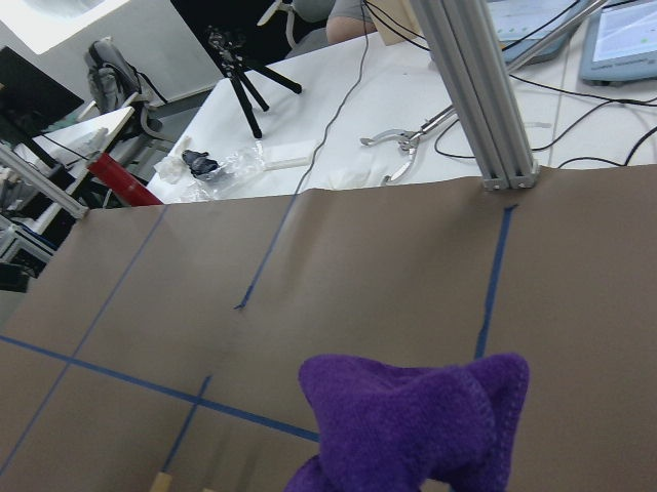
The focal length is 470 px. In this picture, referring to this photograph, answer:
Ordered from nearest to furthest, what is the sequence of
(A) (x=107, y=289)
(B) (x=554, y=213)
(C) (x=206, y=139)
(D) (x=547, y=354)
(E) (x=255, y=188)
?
(D) (x=547, y=354)
(B) (x=554, y=213)
(A) (x=107, y=289)
(E) (x=255, y=188)
(C) (x=206, y=139)

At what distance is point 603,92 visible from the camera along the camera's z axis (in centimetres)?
79.5

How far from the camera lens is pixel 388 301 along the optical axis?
0.637 meters

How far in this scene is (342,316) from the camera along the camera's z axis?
2.177 feet

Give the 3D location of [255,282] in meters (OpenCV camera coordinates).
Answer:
(-0.126, 0.064, 0.802)

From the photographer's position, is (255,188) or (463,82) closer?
(463,82)

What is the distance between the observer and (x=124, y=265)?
1.064 m

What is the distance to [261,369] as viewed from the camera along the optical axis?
681mm

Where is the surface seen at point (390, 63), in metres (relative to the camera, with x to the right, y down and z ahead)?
(0.154, -0.461, 1.203)

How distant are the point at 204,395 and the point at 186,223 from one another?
1.453 ft

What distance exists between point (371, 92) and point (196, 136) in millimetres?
640

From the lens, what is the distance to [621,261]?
51.0cm

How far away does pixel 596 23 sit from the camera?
0.862 meters

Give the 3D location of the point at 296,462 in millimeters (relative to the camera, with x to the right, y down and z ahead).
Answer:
(-40, 261, 566)

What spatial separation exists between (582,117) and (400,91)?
0.429m

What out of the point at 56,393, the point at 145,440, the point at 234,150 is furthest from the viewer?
the point at 234,150

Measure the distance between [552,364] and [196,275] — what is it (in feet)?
2.094

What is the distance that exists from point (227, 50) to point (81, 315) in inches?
29.31

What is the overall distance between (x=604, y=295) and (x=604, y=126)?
1.262ft

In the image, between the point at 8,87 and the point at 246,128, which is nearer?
the point at 246,128

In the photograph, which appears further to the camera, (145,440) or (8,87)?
(8,87)

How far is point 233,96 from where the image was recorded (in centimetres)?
157.4

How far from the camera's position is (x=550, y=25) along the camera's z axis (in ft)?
3.044
